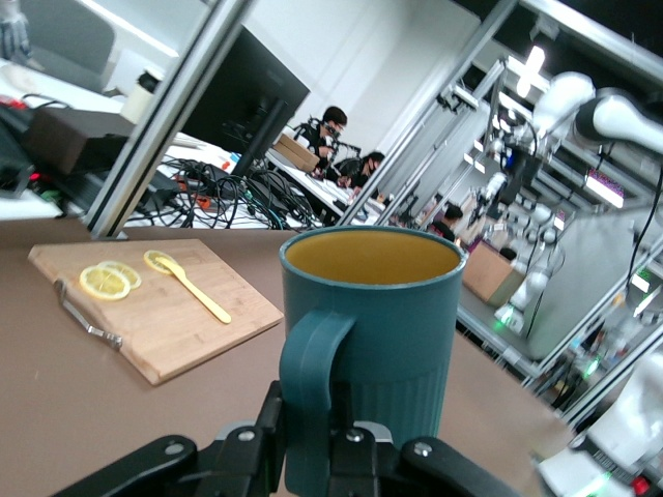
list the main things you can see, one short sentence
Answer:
There's a mug, a wooden board with lemon slices and a yellow utensil, a monitor, tangled cables, white robot arms and a few people in the background.
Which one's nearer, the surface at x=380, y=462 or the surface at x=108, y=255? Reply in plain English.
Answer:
That would be the surface at x=380, y=462.
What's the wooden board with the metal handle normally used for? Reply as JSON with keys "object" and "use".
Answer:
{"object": "cutting board", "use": "chopping or slicing food on"}
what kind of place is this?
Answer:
A robotics lab or workshop
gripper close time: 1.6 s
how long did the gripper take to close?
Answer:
1.6 s
